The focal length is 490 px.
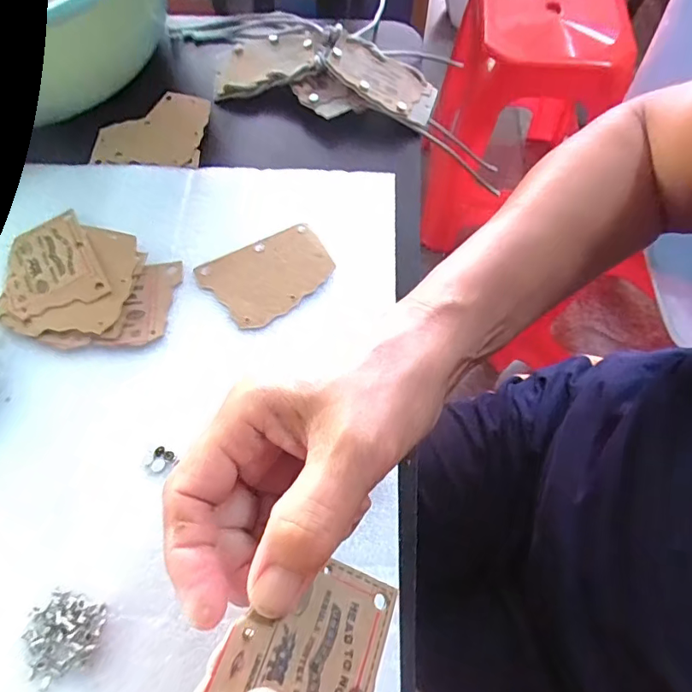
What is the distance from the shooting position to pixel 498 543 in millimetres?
385

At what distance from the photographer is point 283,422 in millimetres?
176

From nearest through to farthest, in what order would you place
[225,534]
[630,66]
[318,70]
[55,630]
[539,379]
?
1. [225,534]
2. [55,630]
3. [318,70]
4. [539,379]
5. [630,66]

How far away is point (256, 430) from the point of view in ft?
0.58

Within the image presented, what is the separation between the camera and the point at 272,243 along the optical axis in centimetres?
31.0

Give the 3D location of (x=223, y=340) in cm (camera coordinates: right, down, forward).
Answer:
(-7.1, -0.3, 28.3)

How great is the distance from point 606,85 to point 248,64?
2.569 feet

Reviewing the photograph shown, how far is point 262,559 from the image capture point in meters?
0.16

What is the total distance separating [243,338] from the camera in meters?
0.28

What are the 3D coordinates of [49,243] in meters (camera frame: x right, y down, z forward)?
(-0.189, -0.065, 0.311)

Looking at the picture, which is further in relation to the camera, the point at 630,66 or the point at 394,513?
the point at 630,66

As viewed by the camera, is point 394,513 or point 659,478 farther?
point 659,478

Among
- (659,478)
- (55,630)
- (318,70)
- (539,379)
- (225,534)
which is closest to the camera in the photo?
(225,534)

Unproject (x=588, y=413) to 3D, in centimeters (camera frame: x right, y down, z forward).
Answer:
(18.0, 5.0, 36.2)

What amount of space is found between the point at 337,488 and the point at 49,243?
26.5 cm

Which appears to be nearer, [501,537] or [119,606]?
[119,606]

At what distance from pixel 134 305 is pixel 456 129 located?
1222 millimetres

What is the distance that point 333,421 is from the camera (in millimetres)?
168

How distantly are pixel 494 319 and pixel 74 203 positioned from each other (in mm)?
283

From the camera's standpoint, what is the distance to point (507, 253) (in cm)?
23.0

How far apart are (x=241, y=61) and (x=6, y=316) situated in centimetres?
26.6

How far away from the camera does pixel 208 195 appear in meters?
0.33

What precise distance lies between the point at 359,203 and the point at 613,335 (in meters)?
1.01
